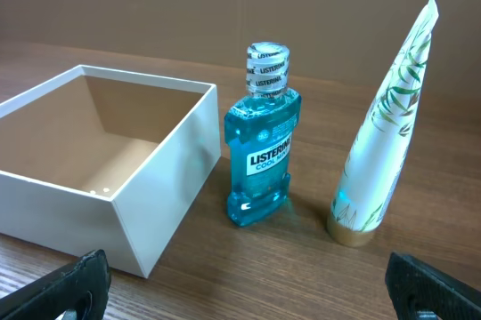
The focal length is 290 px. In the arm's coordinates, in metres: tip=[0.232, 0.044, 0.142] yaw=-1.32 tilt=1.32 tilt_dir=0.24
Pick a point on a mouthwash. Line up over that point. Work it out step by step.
Mouthwash: at (263, 143)
Spot straight below the gripper: below the image
Offset right in the image ≈ 0.007 m
Offset up in the image ≈ 0.145 m
Image right, in the arm's axes = (cos(yaw), sin(yaw)) = (cos(-1.32), sin(-1.32)) = (0.248, -0.969)
Image up, in the arm's axes = (-sin(yaw), cos(yaw)) = (0.969, 0.248)
Move = offset right * image right + offset up * image up = 0.007 * (0.248, -0.969) + 0.145 * (0.969, 0.248) = (0.142, 0.029) m
Target = tip + move = (0.232, 0.044) + (0.142, 0.029) = (0.374, 0.073) m
Distance to move = sqrt(0.142^2 + 0.029^2) = 0.145 m
Lined up before moving (within 0.02 m)? 0.145 >= 0.02, so no
